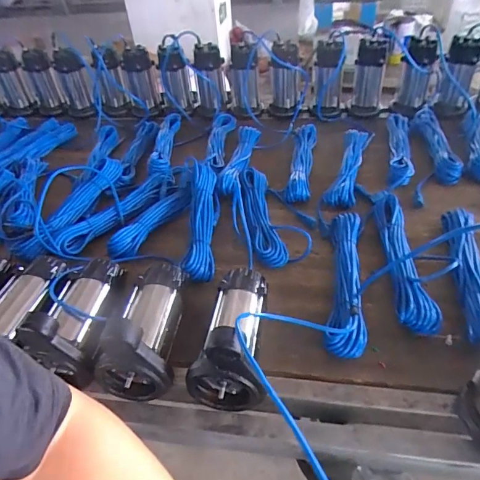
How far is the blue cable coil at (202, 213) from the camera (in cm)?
91.9
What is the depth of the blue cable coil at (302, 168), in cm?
109.8
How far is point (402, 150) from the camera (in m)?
1.10
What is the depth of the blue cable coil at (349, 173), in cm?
108.2
